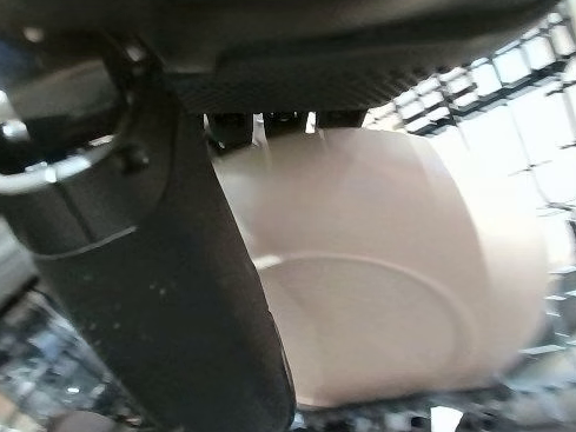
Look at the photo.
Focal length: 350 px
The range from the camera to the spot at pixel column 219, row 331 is 0.072 metres.
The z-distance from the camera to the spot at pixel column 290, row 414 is 0.098 metres.
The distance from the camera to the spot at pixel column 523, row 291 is 0.118 metres.
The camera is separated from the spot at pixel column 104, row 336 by 0.064 metres.
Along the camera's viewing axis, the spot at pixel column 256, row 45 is 0.052 metres out.
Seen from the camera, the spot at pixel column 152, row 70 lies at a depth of 0.052 metres.
